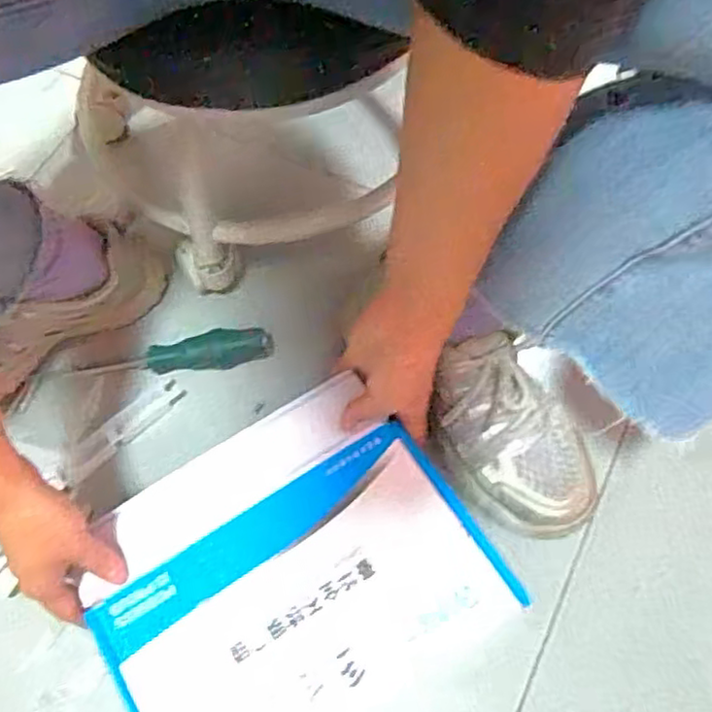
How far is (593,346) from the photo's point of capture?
0.42m

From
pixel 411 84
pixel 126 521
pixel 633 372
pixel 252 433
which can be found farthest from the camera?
pixel 252 433

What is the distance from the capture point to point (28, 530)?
36.2 cm

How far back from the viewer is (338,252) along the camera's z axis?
1.937 ft

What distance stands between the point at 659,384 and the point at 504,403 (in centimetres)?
10.1

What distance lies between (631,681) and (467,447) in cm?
18.9

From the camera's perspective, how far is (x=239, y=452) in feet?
1.65

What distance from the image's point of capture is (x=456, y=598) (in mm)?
438

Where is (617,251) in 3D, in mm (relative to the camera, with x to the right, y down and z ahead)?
(128, -52, 357)

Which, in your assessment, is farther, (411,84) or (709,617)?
(709,617)

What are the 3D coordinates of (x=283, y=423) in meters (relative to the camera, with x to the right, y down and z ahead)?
(-0.058, 0.053, 0.513)

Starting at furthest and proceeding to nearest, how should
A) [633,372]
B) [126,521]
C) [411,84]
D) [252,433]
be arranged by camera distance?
1. [252,433]
2. [126,521]
3. [633,372]
4. [411,84]

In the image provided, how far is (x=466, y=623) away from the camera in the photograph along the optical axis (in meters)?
0.43

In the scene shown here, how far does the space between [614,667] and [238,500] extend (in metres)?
0.28

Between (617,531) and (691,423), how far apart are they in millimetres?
156

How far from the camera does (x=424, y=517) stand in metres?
0.46

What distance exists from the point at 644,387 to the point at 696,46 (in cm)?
19.2

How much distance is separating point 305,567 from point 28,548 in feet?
0.57

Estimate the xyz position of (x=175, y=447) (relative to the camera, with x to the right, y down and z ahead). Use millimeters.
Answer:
(-151, 76, 538)

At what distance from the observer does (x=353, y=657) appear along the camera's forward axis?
41.9 cm

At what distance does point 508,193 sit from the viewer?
1.083 ft

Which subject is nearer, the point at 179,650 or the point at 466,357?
the point at 179,650
